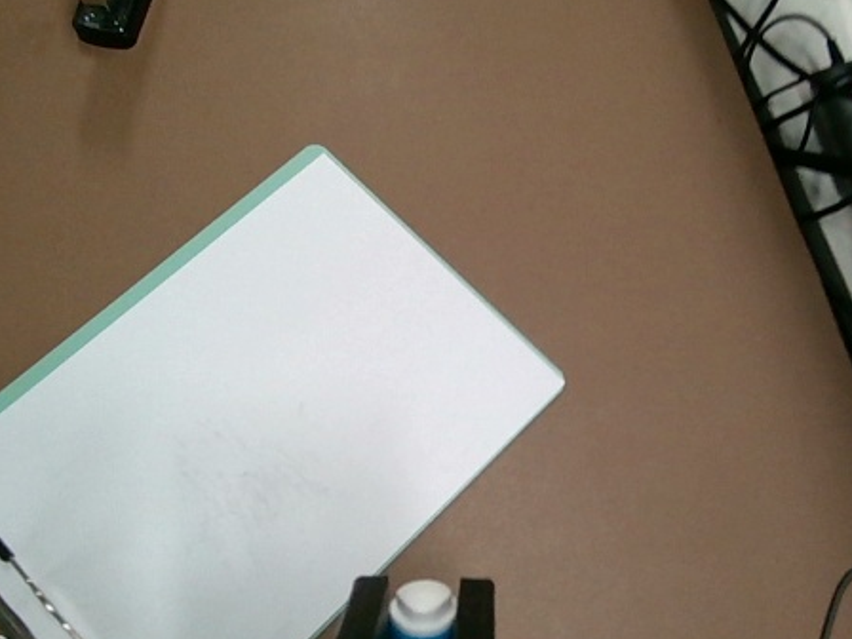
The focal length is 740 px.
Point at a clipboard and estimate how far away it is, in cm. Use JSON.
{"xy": [170, 499], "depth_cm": 39.9}
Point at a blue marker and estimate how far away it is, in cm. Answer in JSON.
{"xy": [423, 607], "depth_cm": 14.2}
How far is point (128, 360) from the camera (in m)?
0.42
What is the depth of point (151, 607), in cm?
38.3
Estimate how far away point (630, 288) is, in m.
0.45
